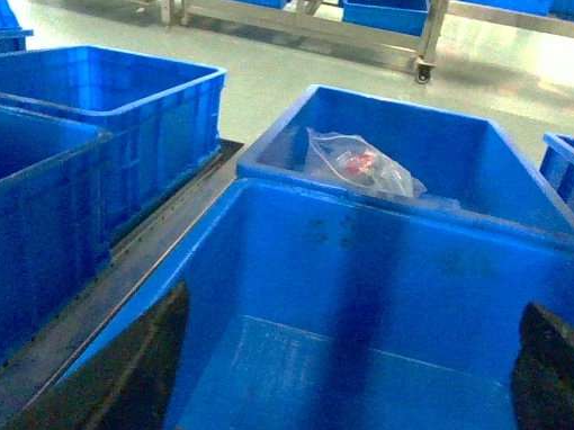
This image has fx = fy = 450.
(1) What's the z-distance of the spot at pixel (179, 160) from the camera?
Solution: 76.1 centimeters
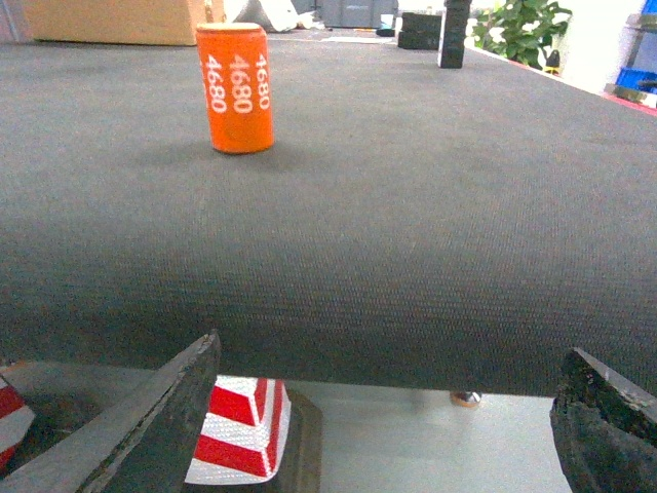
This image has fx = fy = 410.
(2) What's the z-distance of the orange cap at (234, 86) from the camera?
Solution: 27.1 centimeters
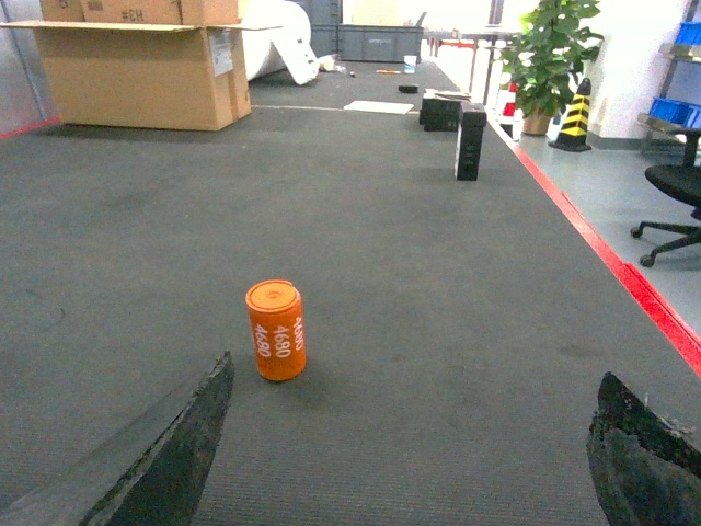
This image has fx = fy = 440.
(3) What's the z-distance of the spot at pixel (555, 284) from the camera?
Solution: 55.4 centimeters
